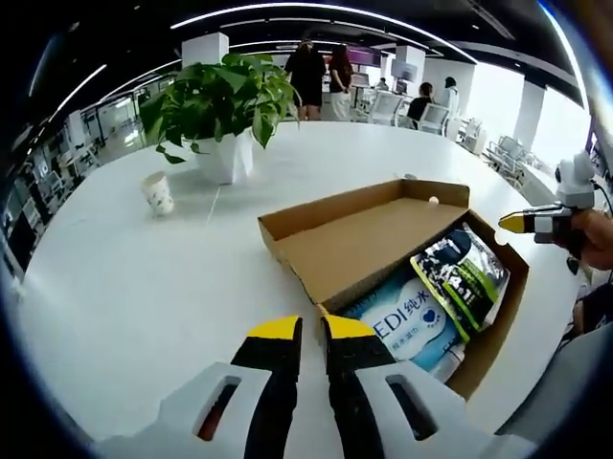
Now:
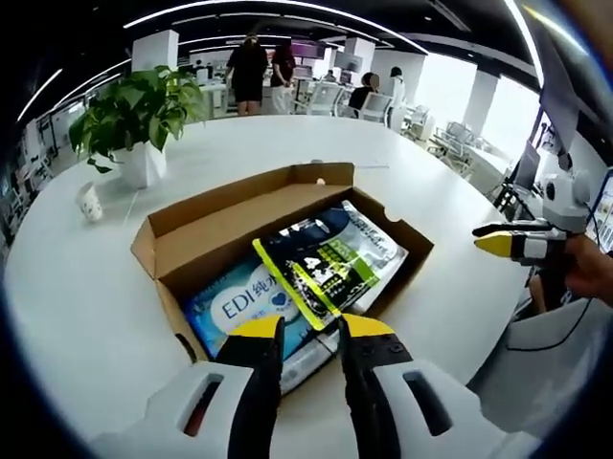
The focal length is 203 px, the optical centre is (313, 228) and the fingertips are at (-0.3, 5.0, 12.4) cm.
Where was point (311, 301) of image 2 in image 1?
[460, 316]
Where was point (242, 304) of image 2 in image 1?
[395, 323]
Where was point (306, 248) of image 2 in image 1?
[449, 267]
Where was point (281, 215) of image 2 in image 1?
[428, 234]
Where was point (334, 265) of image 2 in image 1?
[471, 283]
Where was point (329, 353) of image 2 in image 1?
[459, 363]
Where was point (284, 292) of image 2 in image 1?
[436, 309]
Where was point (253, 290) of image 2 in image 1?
[404, 308]
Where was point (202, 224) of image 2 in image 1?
[325, 233]
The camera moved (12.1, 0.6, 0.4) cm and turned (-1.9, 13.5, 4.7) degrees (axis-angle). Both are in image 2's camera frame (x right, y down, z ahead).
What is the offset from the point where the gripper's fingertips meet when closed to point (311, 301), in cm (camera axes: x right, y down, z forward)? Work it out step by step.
Same point in image 1: (460, 316)
Lens distortion: too large to triangulate
Estimated depth ~ 18.6 cm
Right of the camera ~ -0.2 cm
Down from the camera ~ 7.0 cm
From the fingertips = (right, down, depth) - fingertips = (-0.2, 7.0, 18.6) - (-0.3, 5.0, 12.4) = (0.1, 2.0, 6.2) cm
Between the fingers? no
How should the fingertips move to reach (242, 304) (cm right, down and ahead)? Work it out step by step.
Same point in image 1: (395, 323)
Lens distortion: too large to triangulate
Estimated depth ~ 19.4 cm
Right of the camera ~ -7.5 cm
Down from the camera ~ 8.1 cm
From the fingertips = (right, down, depth) - fingertips = (-7.5, 8.1, 19.4) - (-0.3, 5.0, 12.4) = (-7.2, 3.1, 7.0) cm
Between the fingers? no
